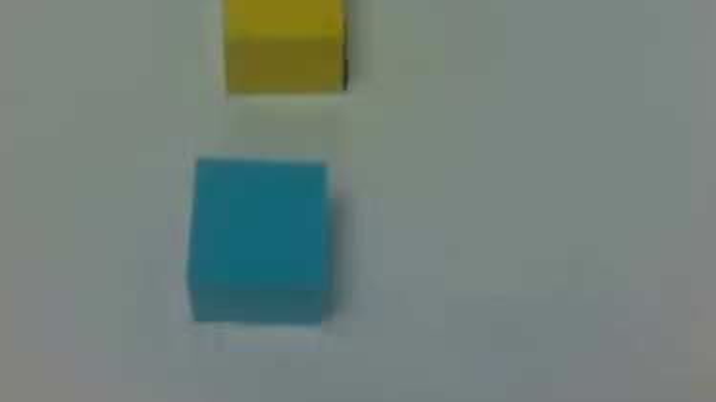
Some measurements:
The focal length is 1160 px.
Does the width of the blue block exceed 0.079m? No.
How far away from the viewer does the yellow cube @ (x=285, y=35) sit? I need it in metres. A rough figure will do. 0.39m.
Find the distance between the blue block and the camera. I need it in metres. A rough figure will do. 0.35m.
